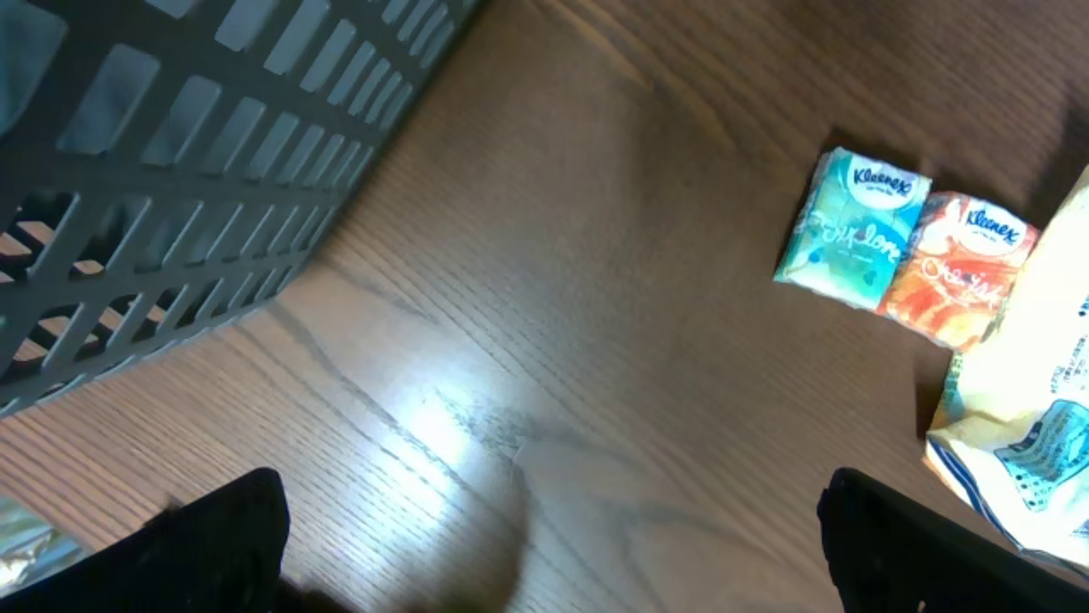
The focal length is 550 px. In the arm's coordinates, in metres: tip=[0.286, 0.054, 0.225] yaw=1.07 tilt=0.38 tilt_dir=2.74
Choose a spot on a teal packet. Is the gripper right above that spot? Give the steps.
Teal packet: at (868, 196)
Going straight down, the gripper lands at: (562, 334)
Gap right in the picture ≈ 0.156 m
Gap up in the picture ≈ 0.077 m
Picture right, in the arm's axes = (cos(yaw), sin(yaw)) = (cos(1.07), sin(1.07)) = (0.480, 0.877)
Picture up, in the arm's axes = (-sin(yaw), cos(yaw)) = (-0.877, 0.480)
Move = gap right * picture right + gap up * picture up = 0.156 * (0.480, 0.877) + 0.077 * (-0.877, 0.480) = (0.007, 0.174) m
New position = tip + move = (0.286, 0.054) + (0.007, 0.174) = (0.293, 0.228) m
Distance to move = sqrt(0.007^2 + 0.174^2) = 0.174 m
Lined up (within 0.02 m)? 0.174 >= 0.02, so no
